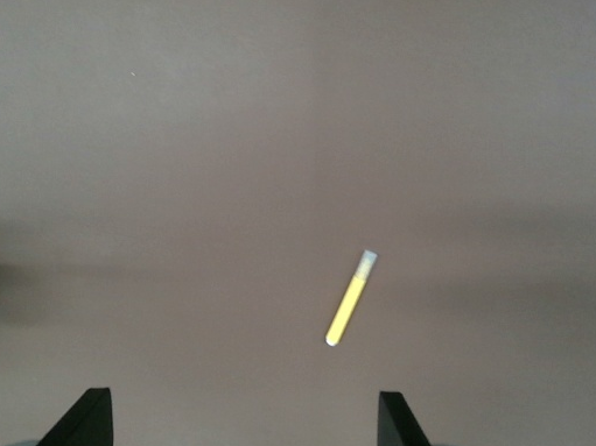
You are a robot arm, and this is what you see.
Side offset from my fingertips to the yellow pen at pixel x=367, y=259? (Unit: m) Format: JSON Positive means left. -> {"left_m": -0.12}
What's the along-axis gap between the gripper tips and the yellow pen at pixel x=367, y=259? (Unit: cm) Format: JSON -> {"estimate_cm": 38}
